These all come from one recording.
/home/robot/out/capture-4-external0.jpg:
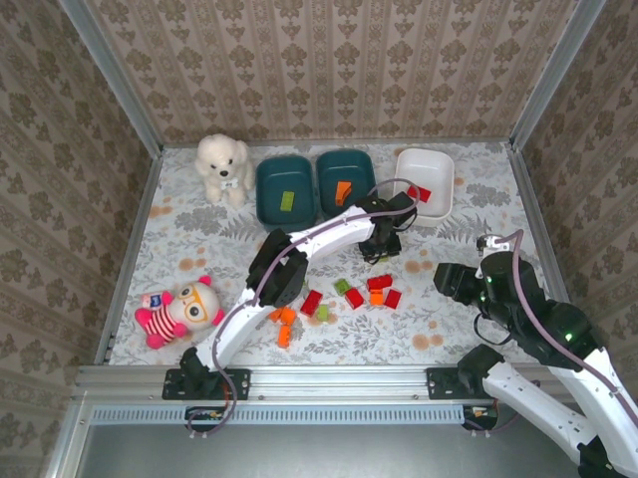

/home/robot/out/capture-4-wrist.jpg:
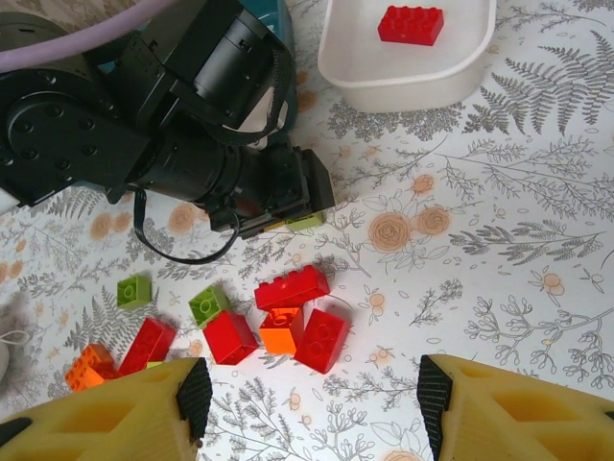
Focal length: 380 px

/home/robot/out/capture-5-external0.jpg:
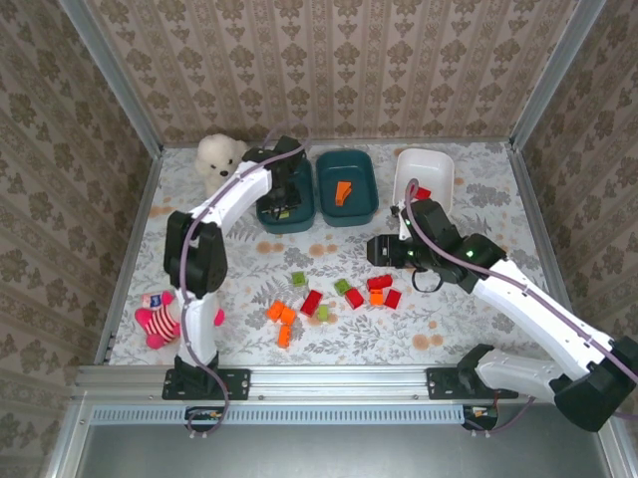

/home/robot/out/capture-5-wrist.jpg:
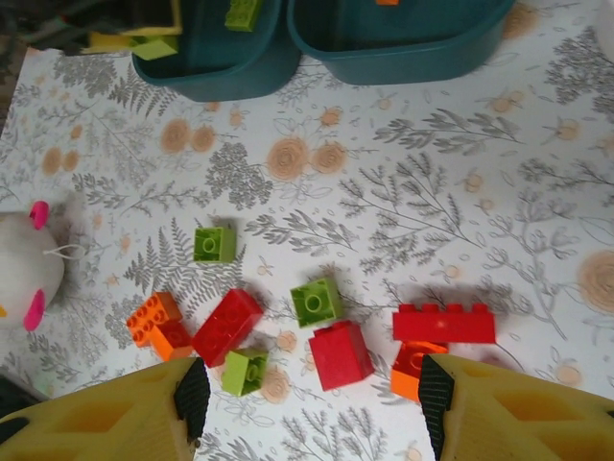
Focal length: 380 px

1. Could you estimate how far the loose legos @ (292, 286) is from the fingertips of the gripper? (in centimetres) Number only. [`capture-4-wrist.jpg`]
24.8
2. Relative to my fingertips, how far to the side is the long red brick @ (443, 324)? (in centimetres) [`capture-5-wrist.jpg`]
8.6 right
